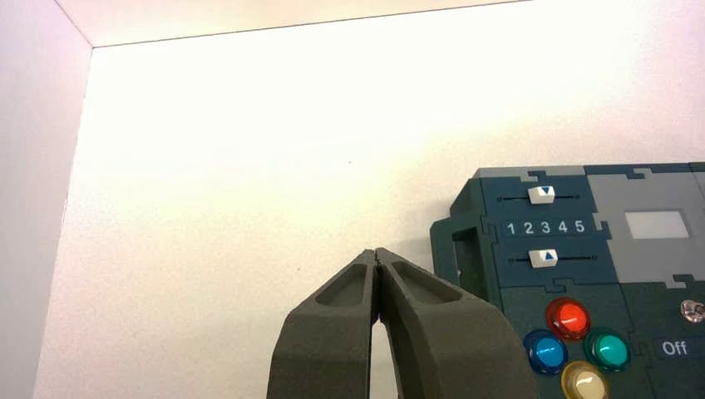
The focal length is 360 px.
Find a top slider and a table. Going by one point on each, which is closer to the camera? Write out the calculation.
Top slider: pixel (540, 194), depth ≈ 31.0 cm
Table: pixel (209, 209), depth ≈ 41.5 cm
Compare the depths: 31.0 < 41.5
Closer: top slider
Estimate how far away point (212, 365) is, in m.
0.35
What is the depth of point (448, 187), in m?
0.42
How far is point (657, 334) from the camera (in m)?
0.28
